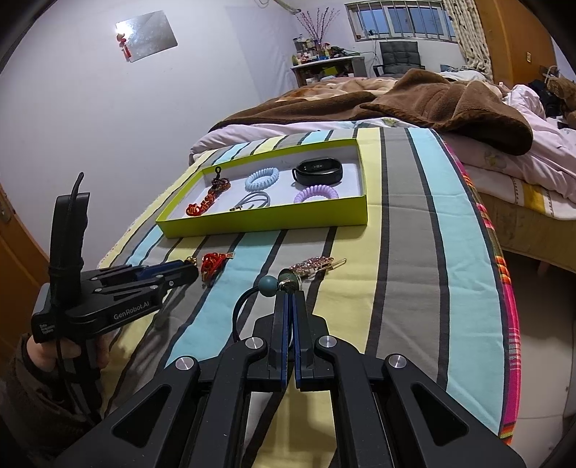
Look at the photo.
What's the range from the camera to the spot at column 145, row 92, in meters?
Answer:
Around 0.987 meters.
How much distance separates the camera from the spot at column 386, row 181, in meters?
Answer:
It's 0.252 meters away.
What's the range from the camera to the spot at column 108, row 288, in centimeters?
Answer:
Estimated at 13.2 centimeters.
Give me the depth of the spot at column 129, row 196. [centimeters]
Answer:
About 111.1 centimeters from the camera.
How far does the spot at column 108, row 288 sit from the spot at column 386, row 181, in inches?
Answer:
That's roughly 12.2 inches.
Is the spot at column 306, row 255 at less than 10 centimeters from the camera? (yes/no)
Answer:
no
